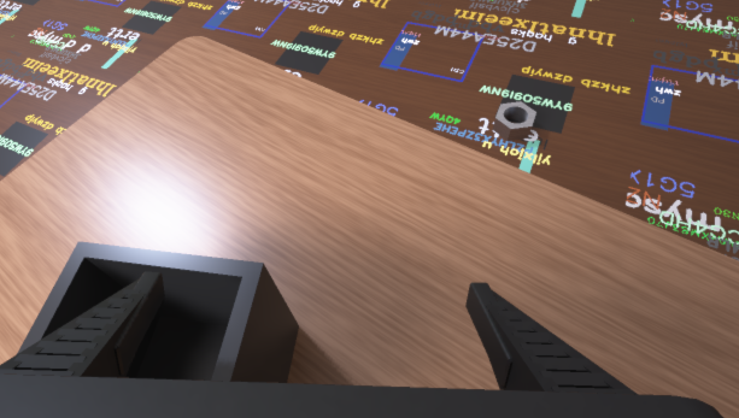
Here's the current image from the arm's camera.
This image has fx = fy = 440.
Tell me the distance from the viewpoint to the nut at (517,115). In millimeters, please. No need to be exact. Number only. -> 262
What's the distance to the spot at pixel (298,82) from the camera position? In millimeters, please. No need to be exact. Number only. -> 293
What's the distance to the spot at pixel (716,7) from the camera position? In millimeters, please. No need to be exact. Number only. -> 307
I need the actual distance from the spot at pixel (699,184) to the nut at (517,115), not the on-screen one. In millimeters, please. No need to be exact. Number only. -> 91
